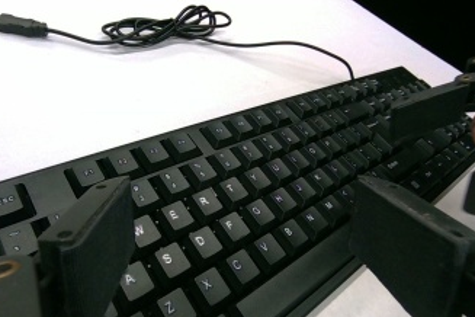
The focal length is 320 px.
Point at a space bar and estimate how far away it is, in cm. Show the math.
Position in the image: (270, 303)
Opposite edges: (285, 269), (305, 295)
Apparent size = √((305 - 285)² + (295 - 269)²) = 33 px
Real size ≈ 1.6 cm
Distance from the camera = focal length · real size / apparent size = 320 · 1.6 / 33 = 15.5 cm
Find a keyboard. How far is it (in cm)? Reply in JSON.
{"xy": [244, 197], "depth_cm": 17.8}
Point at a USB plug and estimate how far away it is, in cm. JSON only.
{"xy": [9, 23], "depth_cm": 24.1}
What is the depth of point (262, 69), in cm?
31.7
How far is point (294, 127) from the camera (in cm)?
23.2
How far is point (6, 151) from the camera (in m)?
0.179
